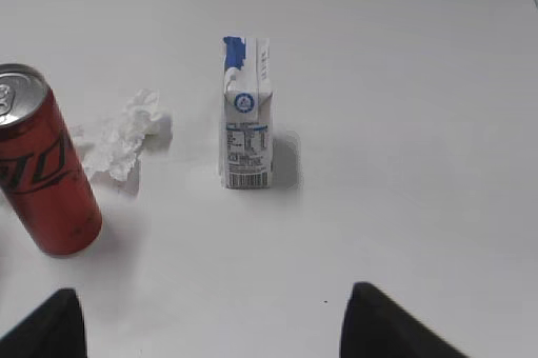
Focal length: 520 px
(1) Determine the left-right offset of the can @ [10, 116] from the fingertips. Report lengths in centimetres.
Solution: 11.3 left
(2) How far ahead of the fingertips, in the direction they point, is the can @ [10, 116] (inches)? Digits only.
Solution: 7.7
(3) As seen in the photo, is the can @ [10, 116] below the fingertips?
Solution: no
